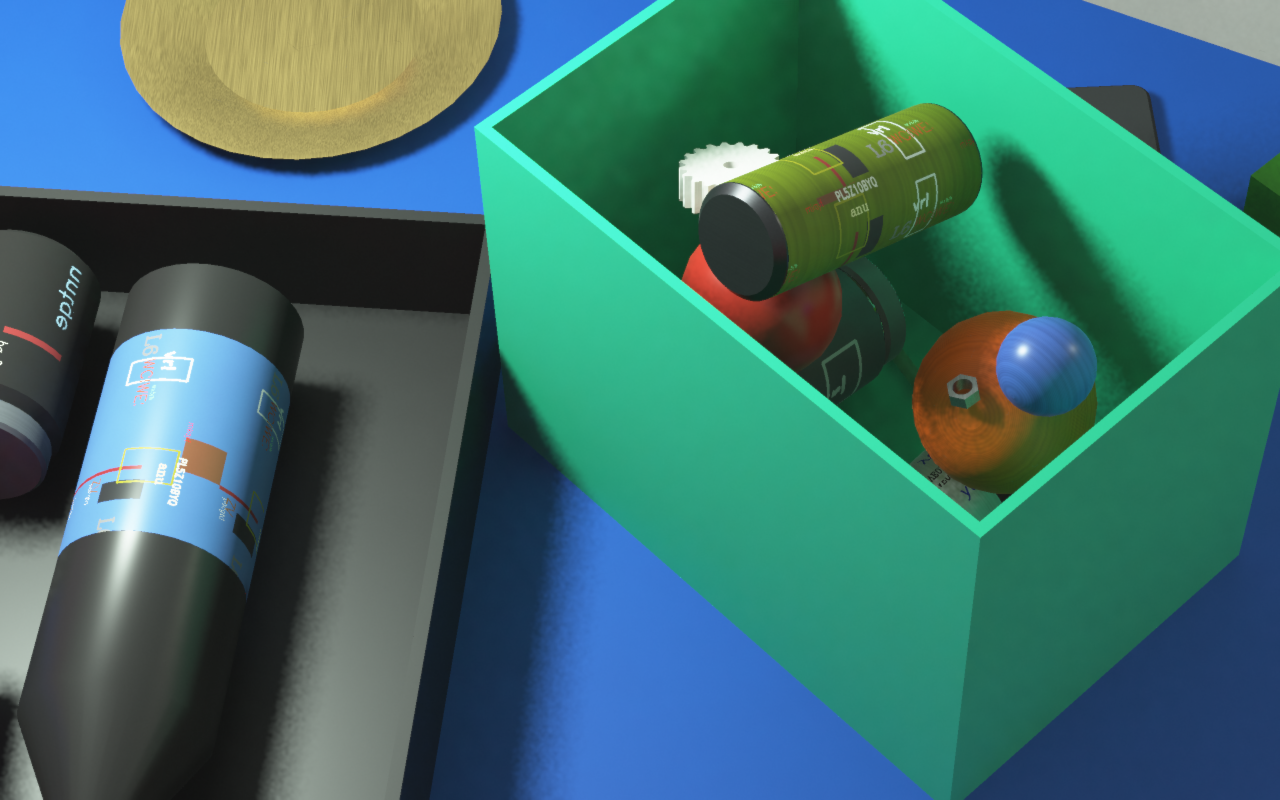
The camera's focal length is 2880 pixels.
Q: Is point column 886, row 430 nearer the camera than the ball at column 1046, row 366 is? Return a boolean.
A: false
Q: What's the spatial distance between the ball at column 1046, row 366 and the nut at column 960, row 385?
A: 0.06 metres
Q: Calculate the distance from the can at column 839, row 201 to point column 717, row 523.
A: 0.17 metres
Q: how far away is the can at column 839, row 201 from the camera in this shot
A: 1.23 metres
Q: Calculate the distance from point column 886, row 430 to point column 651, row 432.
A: 0.17 metres
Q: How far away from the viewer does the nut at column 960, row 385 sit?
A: 1.26 metres
